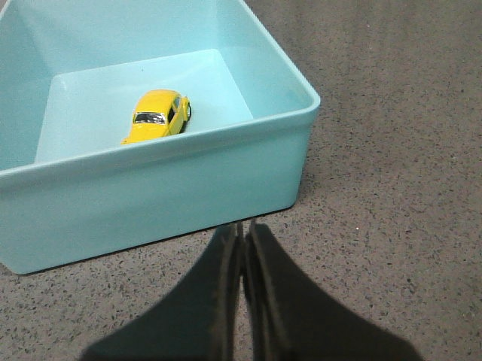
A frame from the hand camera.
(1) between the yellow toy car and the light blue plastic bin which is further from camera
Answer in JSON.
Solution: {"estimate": "light blue plastic bin"}
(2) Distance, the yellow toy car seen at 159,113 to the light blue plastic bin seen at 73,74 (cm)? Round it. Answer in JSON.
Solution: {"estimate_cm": 21}
